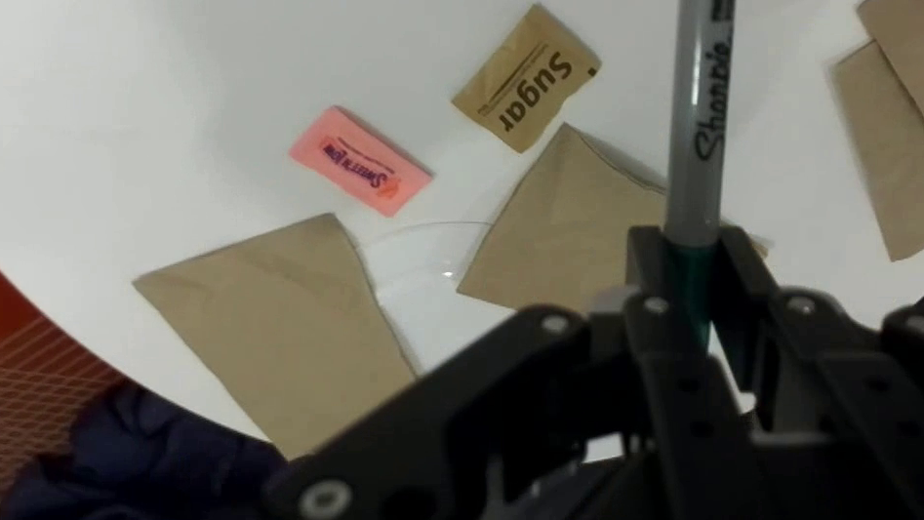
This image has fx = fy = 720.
<question>What's the actual width across the brown packet at (542, 64)? No need to be exact. Answer in a sentence.</question>
<answer>I'd say 0.04 meters.</answer>
<question>Please tell me how long the brown packet at (542, 64) is. No need to be exact. Tell me briefly.</question>
<answer>Estimated 0.06 meters.</answer>
<question>Length of the pink packet at (339, 149) (longest side)? No need to be exact. Answer in a sentence.</question>
<answer>I'd say 0.06 meters.</answer>
